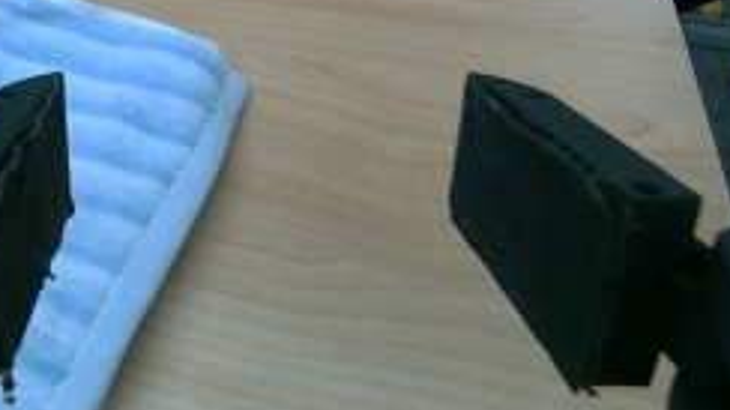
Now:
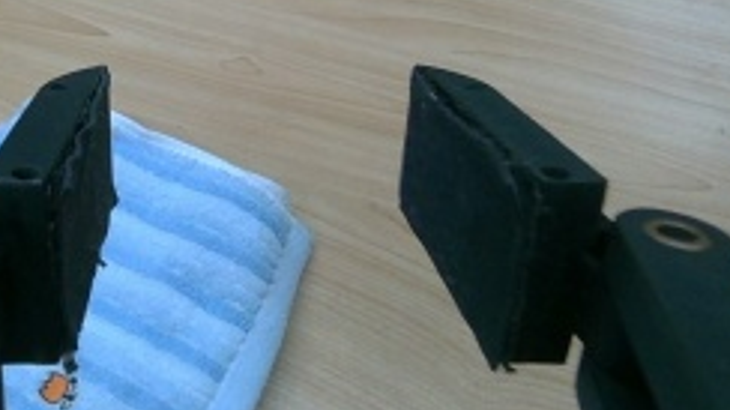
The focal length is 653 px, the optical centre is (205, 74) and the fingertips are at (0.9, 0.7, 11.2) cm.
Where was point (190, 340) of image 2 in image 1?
[142, 160]
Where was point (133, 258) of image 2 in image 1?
[88, 106]
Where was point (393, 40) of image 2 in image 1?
out of view
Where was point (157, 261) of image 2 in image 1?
[109, 104]
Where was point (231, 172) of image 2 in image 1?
[172, 31]
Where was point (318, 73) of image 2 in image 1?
out of view
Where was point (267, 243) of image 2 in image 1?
[207, 82]
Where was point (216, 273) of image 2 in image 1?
[162, 107]
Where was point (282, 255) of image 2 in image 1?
[221, 93]
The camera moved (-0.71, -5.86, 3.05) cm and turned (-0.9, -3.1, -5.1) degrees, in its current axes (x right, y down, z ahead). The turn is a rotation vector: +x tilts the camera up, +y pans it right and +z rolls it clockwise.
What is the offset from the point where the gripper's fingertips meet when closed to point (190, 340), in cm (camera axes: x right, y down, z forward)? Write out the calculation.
In image 1: (142, 160)
Lens distortion: small
With the camera's turn undone = (142, 160) rotated by (0.9, 3.1, 5.1) degrees = (171, 145)
Disparity in y = 145 - 340 = -195 px
Pixels from centre = 145 - 74 = 71 px
Depth = (focal length × move down - pixels from centre × move ahead) / disparity = (653 × (-5.86) - 71 × 3.05) / (-195) = (-3826.58 - 216.55) / (-195) = -4043.13 / (-195) = 20.7 cm
Right of the camera = (x - centre x) × depth / focal length = (190 - 205) × 20.7 / 653 = -0.5 cm
Down from the camera = (y - centre y) × depth / focal length = (340 - 74) × 20.7 / 653 = 8.4 cm
From the fingertips = (right, down, depth) - fingertips = (-0.5, 8.4, 20.7) - (0.9, 0.7, 11.2) = (-1.4, 7.7, 9.5) cm
Is that point where the fingertips would close? no
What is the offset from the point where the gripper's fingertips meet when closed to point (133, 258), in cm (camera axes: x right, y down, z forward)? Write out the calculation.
In image 1: (88, 106)
Lens distortion: small
With the camera's turn undone = (88, 106) rotated by (0.9, 3.1, 5.1) degrees = (122, 87)
Disparity in y = 87 - 258 = -171 px
Pixels from centre = 87 - 74 = 13 px
Depth = (focal length × move down - pixels from centre × move ahead) / disparity = (653 × (-5.86) - 13 × 3.05) / (-171) = (-3826.58 - 39.65) / (-171) = -3866.23 / (-171) = 22.6 cm
Right of the camera = (x - centre x) × depth / focal length = (133 - 205) × 22.6 / 653 = -2.5 cm
Down from the camera = (y - centre y) × depth / focal length = (258 - 74) × 22.6 / 653 = 6.4 cm
From the fingertips = (right, down, depth) - fingertips = (-2.5, 6.4, 22.6) - (0.9, 0.7, 11.2) = (-3.4, 5.7, 11.4) cm
Is that point where the fingertips would close? no
